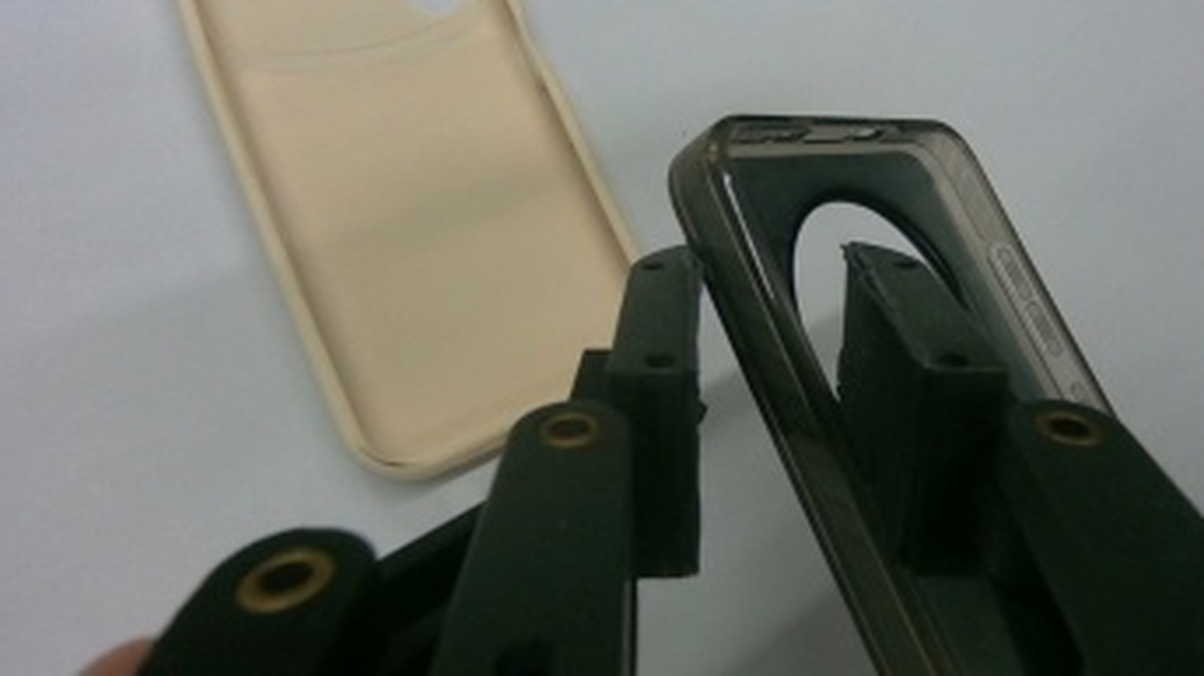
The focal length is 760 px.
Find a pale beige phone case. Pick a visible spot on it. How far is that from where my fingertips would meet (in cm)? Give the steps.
Where the fingertips would meet: at (773, 306), depth ≈ 11.4 cm
Pale beige phone case: at (449, 246), depth ≈ 19.3 cm
Ahead = object depth − fingertip depth = 19.3 − 11.4 = 7.9 cm
Right of the fingertips ≈ -7.6 cm
Down from the fingertips ≈ -1.0 cm
Distance = √(ahead² + right² + down²) = √(7.9² + (-7.6)² + (-1.0)²) = 11.0 cm
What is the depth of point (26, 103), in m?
0.179
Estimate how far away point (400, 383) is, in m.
0.178
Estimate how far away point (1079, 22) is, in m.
0.293
